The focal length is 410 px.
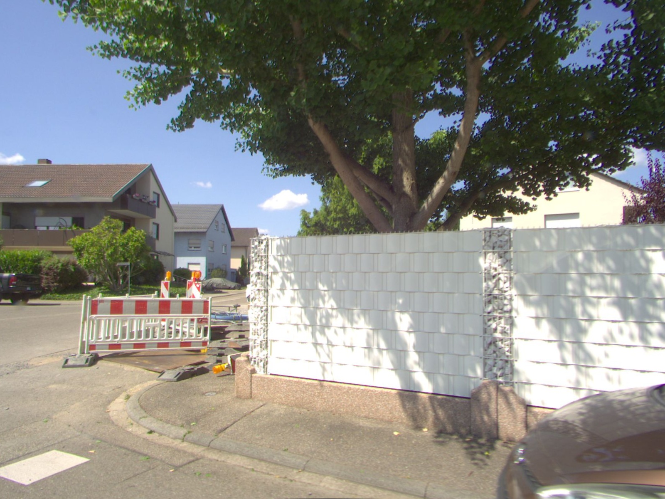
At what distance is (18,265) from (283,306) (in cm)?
2591

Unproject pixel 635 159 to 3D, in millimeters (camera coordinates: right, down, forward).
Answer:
(3797, -1086, 5178)

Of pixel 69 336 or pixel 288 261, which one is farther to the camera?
pixel 69 336

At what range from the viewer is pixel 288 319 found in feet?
16.2

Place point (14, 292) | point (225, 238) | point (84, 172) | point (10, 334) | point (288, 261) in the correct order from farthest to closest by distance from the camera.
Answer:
point (225, 238) > point (84, 172) > point (14, 292) > point (10, 334) > point (288, 261)

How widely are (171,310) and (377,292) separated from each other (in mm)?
4723

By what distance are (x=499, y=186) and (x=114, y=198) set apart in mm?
29885

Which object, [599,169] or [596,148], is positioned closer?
[596,148]

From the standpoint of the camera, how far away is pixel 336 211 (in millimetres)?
32759

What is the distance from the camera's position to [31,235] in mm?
29320

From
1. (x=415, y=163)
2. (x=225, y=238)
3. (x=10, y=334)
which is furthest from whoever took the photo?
(x=225, y=238)

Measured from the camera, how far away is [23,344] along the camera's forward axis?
8.19 metres

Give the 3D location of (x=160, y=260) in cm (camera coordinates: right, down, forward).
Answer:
(-1459, 90, 3449)

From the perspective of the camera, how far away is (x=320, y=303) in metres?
4.76

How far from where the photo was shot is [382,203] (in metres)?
6.50

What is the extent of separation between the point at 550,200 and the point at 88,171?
37.1 meters

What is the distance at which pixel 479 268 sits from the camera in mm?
4084

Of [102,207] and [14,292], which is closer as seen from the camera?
[14,292]

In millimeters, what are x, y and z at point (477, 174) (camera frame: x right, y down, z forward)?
(2571, -1273, 7282)

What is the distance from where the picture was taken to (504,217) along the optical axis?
24.1 ft

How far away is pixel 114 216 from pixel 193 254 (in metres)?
17.7

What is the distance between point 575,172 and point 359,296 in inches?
142

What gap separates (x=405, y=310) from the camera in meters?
4.35
